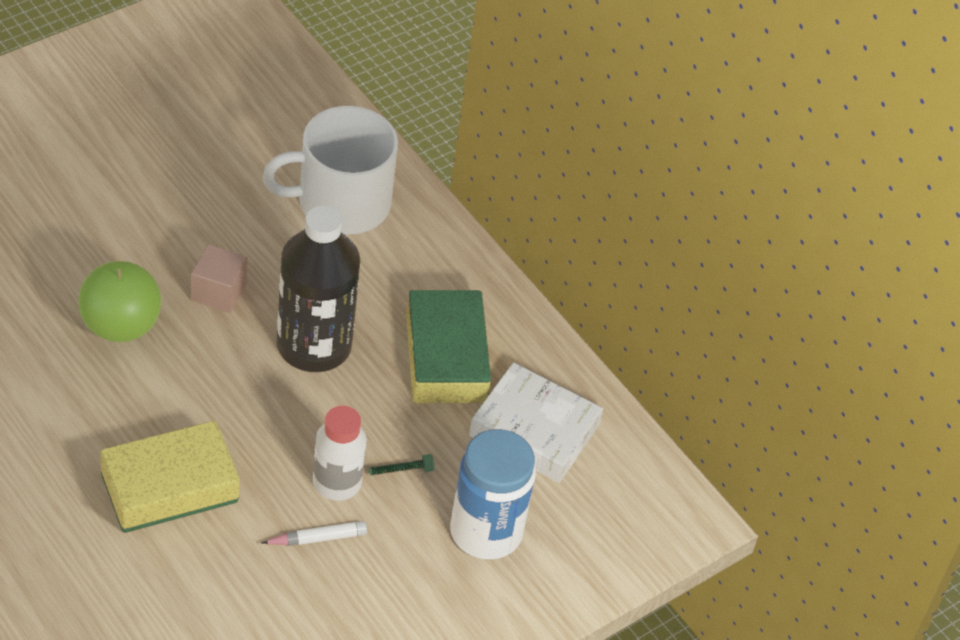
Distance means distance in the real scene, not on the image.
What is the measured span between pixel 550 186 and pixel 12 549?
3.302ft

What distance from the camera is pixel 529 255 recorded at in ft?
9.313

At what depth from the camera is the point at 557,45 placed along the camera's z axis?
2.579 m

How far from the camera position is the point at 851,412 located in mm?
2394

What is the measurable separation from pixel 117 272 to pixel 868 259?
2.420 ft

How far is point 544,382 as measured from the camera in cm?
203.5

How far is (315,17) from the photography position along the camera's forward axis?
3.503 metres

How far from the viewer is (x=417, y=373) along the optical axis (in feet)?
6.609

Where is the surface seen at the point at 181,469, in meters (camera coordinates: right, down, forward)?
(-0.249, 0.125, 1.929)

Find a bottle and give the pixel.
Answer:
(339, 454)

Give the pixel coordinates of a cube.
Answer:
[219, 278]

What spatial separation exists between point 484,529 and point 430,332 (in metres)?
0.219

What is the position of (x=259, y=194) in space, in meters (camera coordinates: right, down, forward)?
(-0.207, -0.118, 2.174)

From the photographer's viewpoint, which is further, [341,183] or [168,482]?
[341,183]

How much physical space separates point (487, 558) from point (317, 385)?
0.231 m

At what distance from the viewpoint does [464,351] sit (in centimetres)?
203.5

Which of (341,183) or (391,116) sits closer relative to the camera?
(341,183)

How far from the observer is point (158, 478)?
1.921 meters
